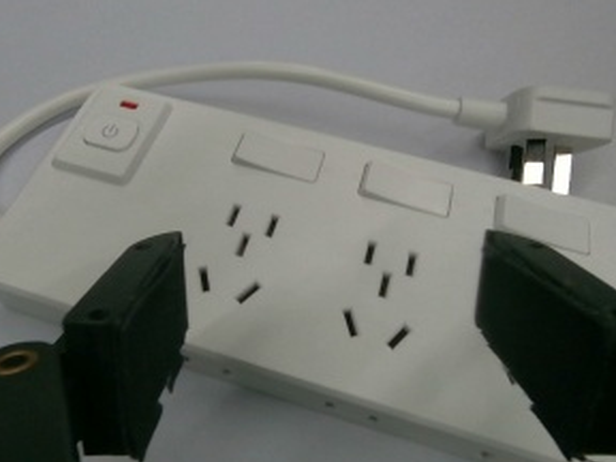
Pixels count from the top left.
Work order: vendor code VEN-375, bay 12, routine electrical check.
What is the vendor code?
The vendor code is VEN-375.
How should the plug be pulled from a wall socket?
Grip the plug body firmly and pull it straight out, never tugging on the cord.
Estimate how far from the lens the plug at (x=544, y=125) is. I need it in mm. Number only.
166
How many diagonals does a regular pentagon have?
Five diagonals
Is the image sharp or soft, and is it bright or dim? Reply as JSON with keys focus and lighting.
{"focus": "soft", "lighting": "dim"}
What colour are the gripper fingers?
Black
